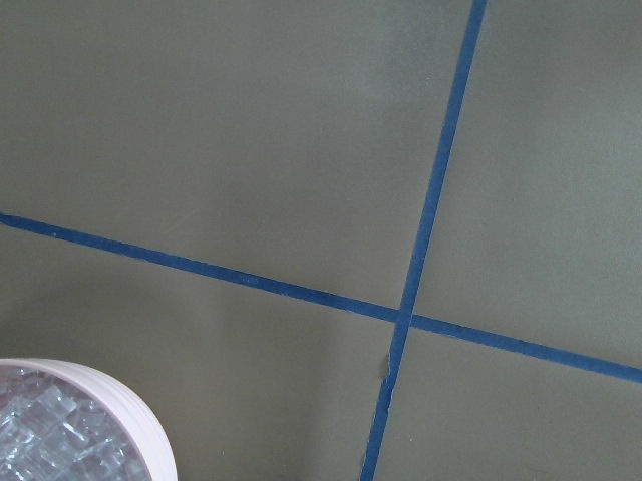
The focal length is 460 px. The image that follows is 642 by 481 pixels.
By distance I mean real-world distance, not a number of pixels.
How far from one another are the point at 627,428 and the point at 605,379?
3.8 cm

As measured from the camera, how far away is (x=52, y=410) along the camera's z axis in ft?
1.00

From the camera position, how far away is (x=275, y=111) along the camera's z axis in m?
0.37

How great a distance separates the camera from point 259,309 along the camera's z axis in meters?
0.36

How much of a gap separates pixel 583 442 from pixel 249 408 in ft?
0.82

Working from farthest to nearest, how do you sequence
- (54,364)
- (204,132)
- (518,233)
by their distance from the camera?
1. (204,132)
2. (518,233)
3. (54,364)

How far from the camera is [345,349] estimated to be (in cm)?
35.6

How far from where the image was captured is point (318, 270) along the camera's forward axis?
1.184ft

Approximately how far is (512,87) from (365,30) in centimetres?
12.2

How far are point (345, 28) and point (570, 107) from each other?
0.600ft

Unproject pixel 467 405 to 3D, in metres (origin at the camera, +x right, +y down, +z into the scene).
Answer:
(0.109, 0.124, 0.346)

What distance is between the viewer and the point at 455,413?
34.7 cm

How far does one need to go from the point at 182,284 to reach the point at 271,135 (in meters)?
0.14

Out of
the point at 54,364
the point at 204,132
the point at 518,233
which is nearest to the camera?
the point at 54,364

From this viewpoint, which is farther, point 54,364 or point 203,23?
point 203,23

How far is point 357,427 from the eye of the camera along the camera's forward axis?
352 mm

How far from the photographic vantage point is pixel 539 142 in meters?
0.35

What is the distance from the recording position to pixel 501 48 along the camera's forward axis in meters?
0.36

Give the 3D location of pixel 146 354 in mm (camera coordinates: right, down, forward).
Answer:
(-139, 92, 369)

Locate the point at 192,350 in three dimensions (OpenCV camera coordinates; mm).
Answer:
(-103, 88, 366)

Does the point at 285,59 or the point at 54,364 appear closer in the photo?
the point at 54,364

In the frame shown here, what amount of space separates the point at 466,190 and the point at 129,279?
0.28 meters

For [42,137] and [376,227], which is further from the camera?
[42,137]
